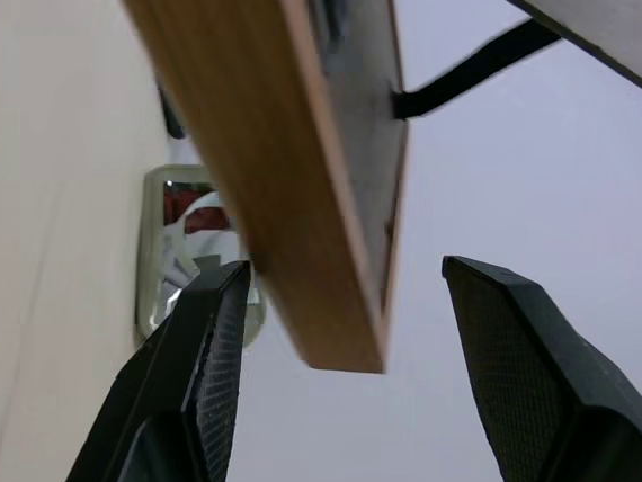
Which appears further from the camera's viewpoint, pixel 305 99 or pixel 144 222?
pixel 144 222

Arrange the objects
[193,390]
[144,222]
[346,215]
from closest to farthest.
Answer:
1. [193,390]
2. [346,215]
3. [144,222]

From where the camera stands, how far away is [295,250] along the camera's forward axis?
0.094 meters

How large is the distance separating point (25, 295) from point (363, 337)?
0.215 metres

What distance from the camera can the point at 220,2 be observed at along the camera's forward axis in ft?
0.207

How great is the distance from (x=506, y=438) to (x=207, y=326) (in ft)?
0.171

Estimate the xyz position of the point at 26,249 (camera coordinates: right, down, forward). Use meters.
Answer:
(-0.165, 0.005, 0.239)

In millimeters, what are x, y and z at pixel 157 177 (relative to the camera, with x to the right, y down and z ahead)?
(-193, -75, 512)

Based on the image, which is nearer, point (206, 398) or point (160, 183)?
point (206, 398)

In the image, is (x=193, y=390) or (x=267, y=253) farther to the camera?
(x=267, y=253)

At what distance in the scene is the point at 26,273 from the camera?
239 mm

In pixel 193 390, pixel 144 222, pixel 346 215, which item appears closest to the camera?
pixel 193 390

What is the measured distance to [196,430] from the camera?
6.0 cm

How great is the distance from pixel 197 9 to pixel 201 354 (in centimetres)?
5.1

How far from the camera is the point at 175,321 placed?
0.070 meters

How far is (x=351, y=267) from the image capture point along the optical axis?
9.6 centimetres

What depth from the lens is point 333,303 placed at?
4.08 inches

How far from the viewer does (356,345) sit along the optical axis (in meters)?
0.113

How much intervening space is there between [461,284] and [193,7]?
0.073 m

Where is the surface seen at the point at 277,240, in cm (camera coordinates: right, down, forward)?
(-0.9, 0.0, 9.2)

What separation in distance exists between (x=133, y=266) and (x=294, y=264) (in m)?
0.424

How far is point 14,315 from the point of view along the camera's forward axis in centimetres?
22.4

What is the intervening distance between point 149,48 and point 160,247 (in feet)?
1.424
